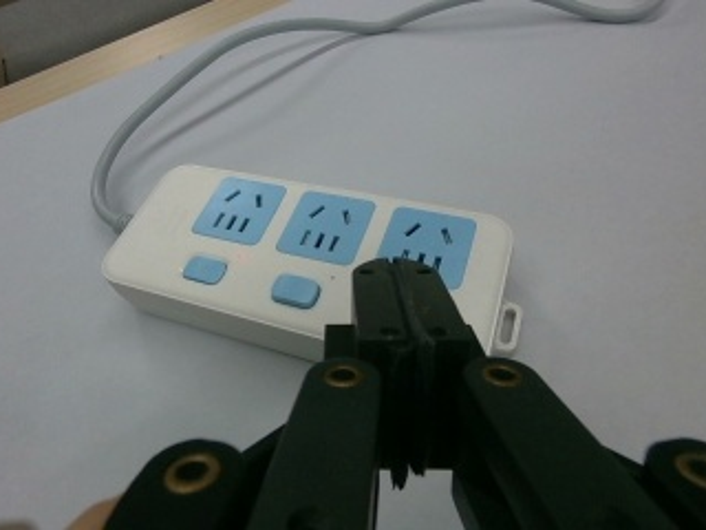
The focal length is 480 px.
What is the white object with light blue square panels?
A power strip
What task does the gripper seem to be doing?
It seems to be reaching toward the power strip, perhaps to press a switch or grasp it.
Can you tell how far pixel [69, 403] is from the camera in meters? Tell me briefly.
0.204 m or so.
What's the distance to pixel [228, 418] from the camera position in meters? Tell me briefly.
Around 0.190 m.
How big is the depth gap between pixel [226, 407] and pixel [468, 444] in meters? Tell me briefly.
Something like 0.120 m.
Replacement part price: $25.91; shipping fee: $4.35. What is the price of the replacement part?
The replacement part costs $25.91.
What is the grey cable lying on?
The grey cable is lying on a pale grey-white surface.
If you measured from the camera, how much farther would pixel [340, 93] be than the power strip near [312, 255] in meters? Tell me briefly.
Estimated 0.106 m.
